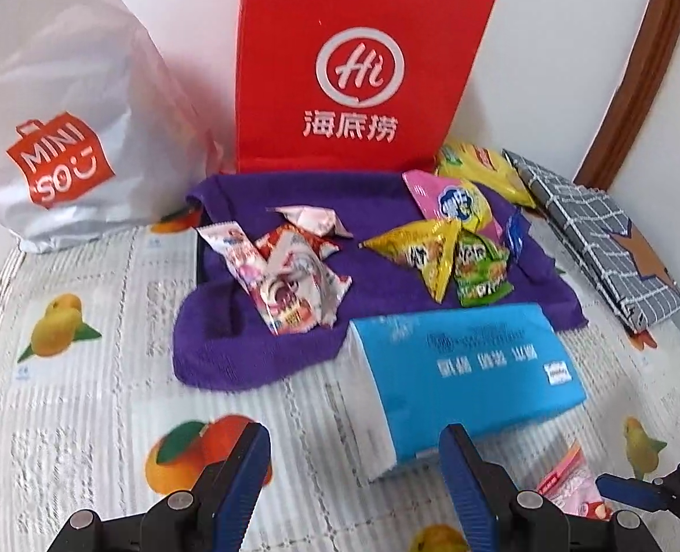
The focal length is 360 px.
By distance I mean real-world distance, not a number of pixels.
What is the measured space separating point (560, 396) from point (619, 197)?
63.1cm

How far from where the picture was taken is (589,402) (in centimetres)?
25.4

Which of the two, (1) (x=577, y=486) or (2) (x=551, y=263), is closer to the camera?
(1) (x=577, y=486)

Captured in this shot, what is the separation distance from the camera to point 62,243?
28.9cm

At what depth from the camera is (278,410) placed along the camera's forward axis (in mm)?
216

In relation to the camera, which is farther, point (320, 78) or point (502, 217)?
point (502, 217)

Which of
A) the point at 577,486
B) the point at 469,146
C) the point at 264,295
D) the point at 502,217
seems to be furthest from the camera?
the point at 469,146

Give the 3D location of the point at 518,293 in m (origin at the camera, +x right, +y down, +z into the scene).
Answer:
(0.178, 0.012, 0.326)

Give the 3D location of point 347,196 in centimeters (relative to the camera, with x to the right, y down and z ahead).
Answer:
(0.8, -8.8, 38.6)

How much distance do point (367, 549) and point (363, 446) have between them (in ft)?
0.212

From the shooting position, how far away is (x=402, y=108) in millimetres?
338

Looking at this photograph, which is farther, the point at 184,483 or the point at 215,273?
the point at 215,273

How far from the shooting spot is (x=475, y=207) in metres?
0.331

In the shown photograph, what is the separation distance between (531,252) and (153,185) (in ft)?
1.256

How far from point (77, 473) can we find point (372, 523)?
0.195 metres

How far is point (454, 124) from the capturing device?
50.3 centimetres

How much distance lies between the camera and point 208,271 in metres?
0.257

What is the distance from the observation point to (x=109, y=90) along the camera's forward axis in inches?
8.14

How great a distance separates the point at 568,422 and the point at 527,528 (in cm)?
24.7

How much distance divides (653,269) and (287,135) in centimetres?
58.8

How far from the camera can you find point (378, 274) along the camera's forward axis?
314 millimetres

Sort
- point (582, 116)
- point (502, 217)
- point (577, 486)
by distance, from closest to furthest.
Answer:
point (577, 486) < point (502, 217) < point (582, 116)

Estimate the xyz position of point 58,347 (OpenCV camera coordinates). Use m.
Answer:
(-0.228, 0.044, 0.218)
